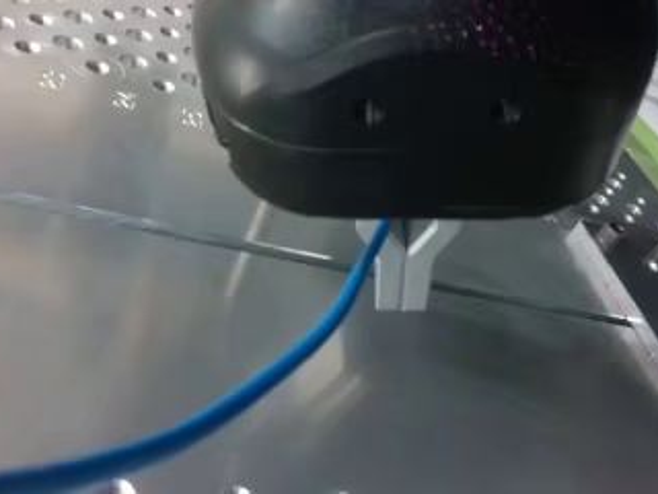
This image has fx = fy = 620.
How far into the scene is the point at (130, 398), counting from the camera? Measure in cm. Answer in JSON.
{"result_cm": 11.7}
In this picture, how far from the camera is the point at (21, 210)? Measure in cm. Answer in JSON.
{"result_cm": 14.2}
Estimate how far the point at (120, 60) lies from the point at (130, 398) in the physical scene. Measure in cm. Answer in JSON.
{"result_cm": 13.0}
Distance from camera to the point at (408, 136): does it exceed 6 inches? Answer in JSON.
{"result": false}
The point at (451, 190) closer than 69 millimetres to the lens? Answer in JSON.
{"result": false}
